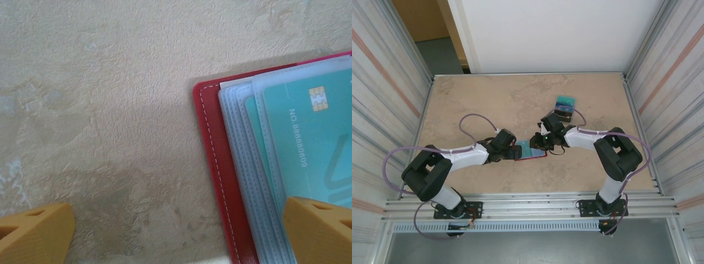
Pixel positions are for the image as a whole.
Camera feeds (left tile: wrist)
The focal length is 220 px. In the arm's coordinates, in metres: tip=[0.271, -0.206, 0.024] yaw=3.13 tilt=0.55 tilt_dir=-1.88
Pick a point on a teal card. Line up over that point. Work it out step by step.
Teal card: at (308, 143)
Going straight down, the gripper lands at: (172, 203)
Offset right in the image ≈ 0.061 m
Offset up in the image ≈ 0.029 m
Image right, in the arm's axes = (cos(yaw), sin(yaw)) = (cos(3.13), sin(3.13)) = (-1.000, 0.012)
Image up, in the arm's axes = (-sin(yaw), cos(yaw)) = (-0.012, -1.000)
Move = offset right · image right + offset up · image up = 0.061 · (-1.000, 0.012) + 0.029 · (-0.012, -1.000) = (-0.061, -0.028) m
Target = tip + move = (0.271, -0.206) + (-0.061, -0.028) = (0.210, -0.234) m
Distance to move = √((-0.061)² + (-0.028)²) = 0.067 m
Lined up already (within 0.02 m)? 0.067 ≥ 0.02, so no
